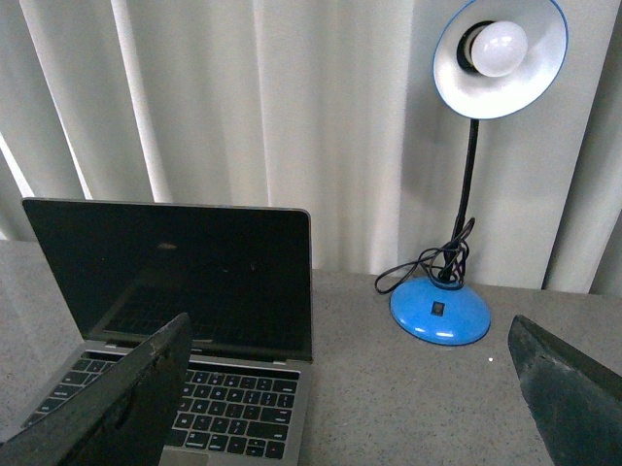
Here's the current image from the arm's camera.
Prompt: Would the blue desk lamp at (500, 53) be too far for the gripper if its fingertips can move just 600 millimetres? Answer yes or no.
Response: no

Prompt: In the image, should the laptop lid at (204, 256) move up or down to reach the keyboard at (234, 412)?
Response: down

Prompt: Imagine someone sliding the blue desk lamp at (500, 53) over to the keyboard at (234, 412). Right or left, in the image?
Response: left

